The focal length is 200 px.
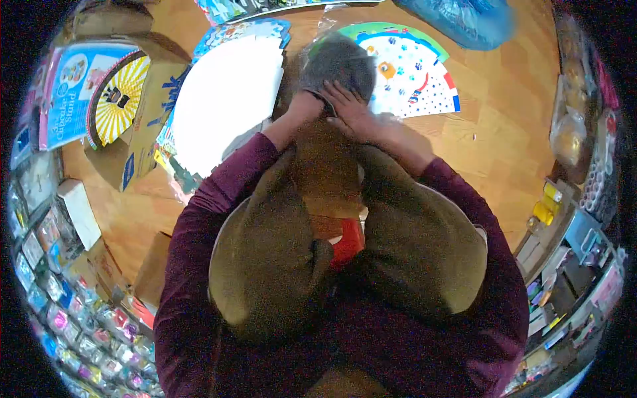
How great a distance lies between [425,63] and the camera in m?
0.365

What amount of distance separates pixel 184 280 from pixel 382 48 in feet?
1.857

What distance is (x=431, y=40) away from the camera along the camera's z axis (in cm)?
32.9

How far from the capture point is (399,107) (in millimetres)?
438

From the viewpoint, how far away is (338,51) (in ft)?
1.177

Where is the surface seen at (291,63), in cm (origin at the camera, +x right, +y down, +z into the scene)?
(-7.0, -32.4, 39.3)

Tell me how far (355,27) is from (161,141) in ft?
1.924

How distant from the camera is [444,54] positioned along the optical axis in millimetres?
346

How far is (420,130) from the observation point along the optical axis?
0.481m

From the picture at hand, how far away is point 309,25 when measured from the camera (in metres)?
0.347

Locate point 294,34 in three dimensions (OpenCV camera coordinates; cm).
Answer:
(-6.5, -40.2, 36.4)

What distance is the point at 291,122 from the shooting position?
1.088 ft

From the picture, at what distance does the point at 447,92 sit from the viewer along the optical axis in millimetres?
406

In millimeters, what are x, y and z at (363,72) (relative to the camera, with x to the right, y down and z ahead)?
(91, -286, 376)
